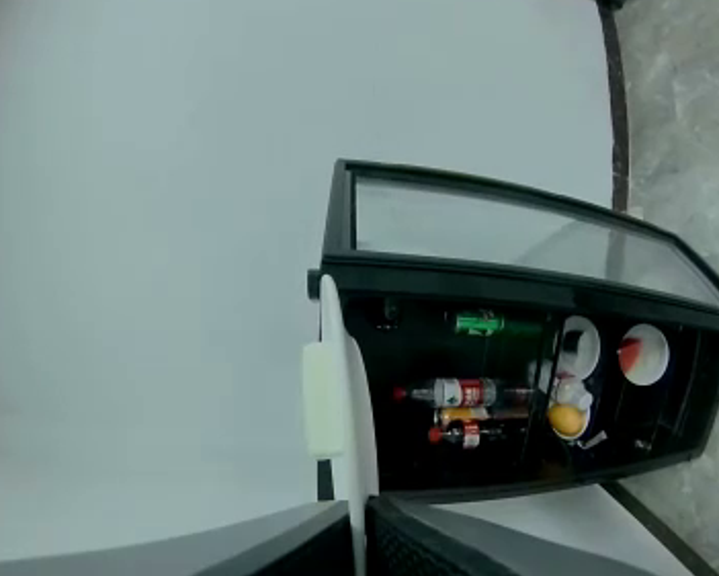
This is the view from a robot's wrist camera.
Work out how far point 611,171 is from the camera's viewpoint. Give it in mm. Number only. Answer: 923
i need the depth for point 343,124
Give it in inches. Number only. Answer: 32.0
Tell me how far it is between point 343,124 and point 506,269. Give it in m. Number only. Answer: 0.638
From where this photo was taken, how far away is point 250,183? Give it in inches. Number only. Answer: 31.3
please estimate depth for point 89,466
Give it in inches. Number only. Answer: 29.1
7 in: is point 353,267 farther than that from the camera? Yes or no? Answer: Yes
